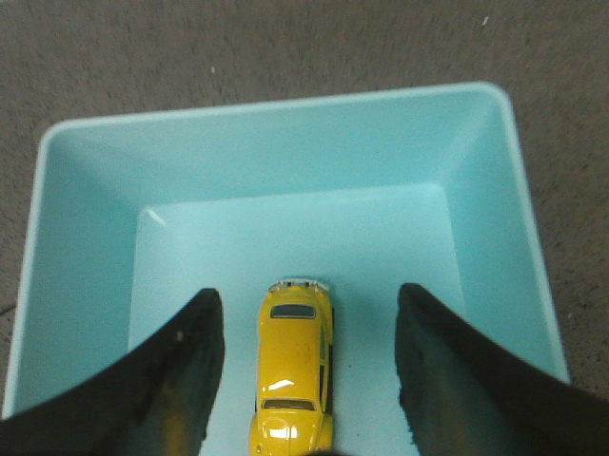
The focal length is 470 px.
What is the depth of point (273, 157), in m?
0.269
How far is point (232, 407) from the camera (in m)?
0.285
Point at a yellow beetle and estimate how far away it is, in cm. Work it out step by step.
Position in the image: (292, 375)
Opposite edges: (258, 367), (331, 367)
Size in pixels = 331 − 258 = 73 px
Actual size ≈ 4.0 cm
Depth = focal length × actual size / size in pixels = 470 × 4.0 / 73 = 25.8 cm
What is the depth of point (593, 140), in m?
0.325
